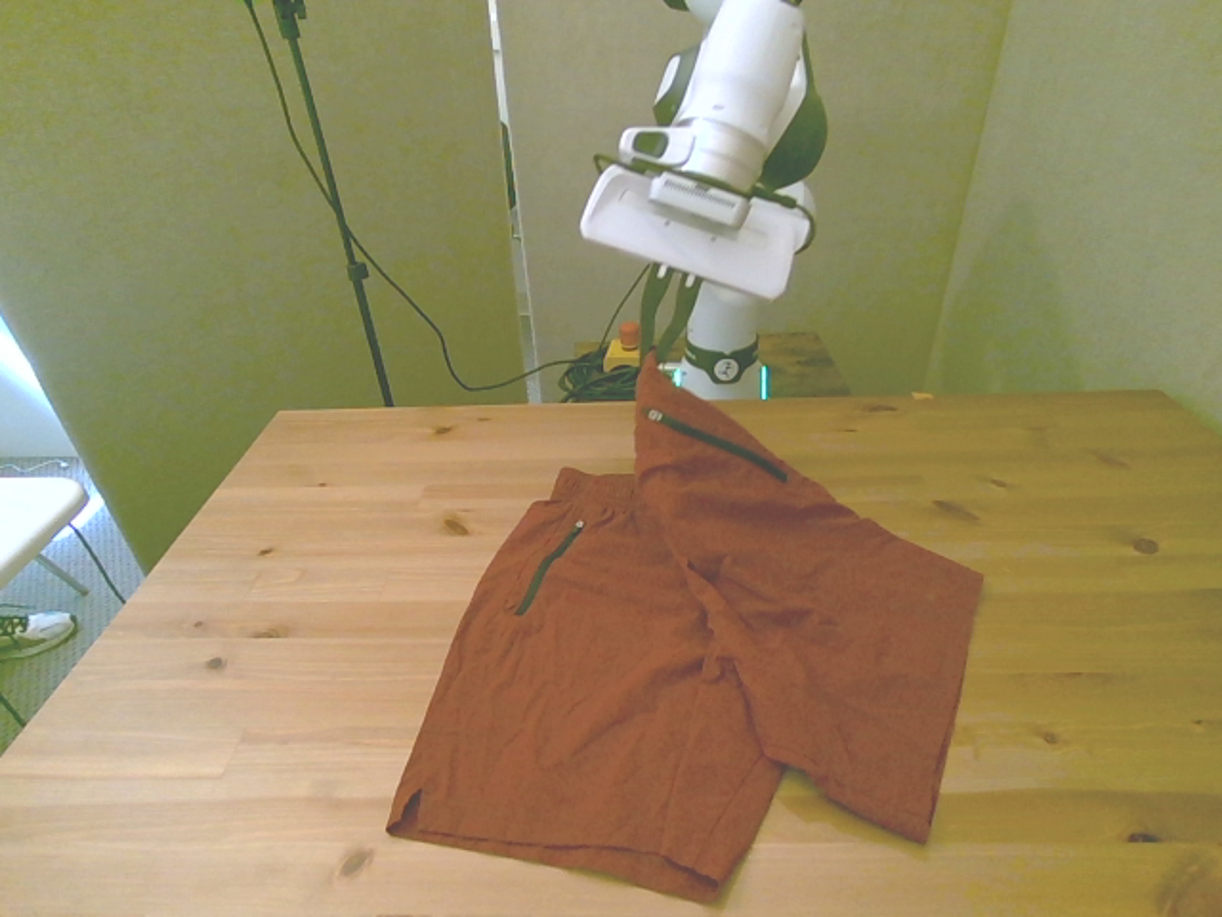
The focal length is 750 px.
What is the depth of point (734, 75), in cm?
64.7
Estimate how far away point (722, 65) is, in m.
0.649
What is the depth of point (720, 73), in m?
0.649
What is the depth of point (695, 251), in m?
0.692
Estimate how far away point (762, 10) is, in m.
0.643
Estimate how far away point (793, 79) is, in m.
0.794
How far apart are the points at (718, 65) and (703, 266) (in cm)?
16.9
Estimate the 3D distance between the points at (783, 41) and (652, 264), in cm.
22.0
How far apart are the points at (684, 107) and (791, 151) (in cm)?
13.6
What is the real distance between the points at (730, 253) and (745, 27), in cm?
18.7
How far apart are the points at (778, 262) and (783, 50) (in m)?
0.180
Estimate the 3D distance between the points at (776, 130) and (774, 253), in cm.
14.9
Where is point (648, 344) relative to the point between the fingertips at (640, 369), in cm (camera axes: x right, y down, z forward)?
0.7, -2.2, -1.4
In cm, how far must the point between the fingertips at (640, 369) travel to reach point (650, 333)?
3.7
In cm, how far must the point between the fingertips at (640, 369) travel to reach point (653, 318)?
5.1
